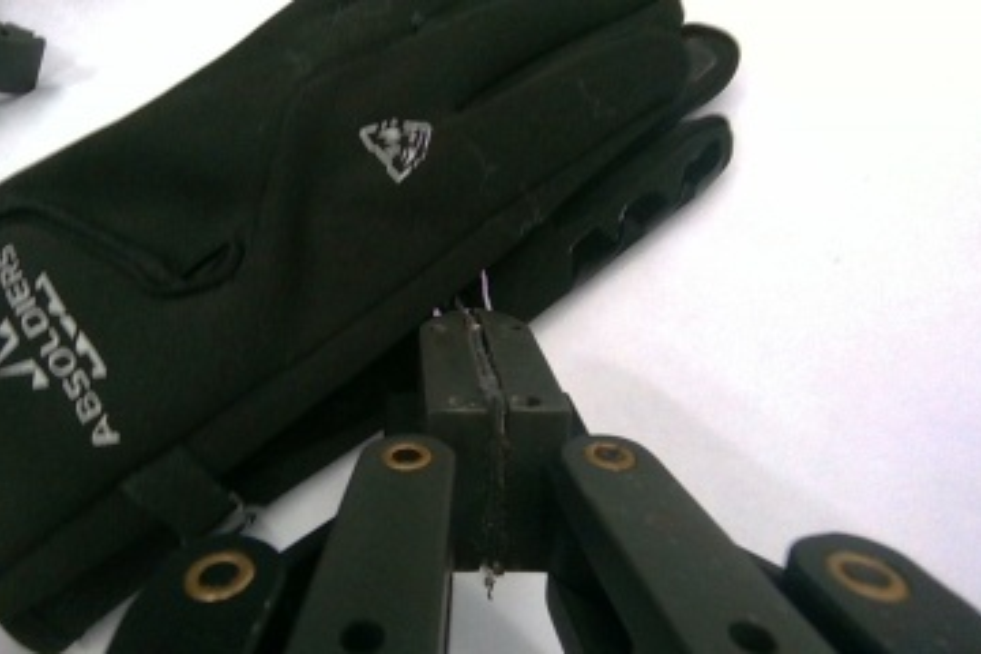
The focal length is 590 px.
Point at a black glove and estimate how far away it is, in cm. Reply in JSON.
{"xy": [99, 333], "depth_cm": 11.0}
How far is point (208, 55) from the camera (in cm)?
21.0
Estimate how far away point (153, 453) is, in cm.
10.9
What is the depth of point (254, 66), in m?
0.11
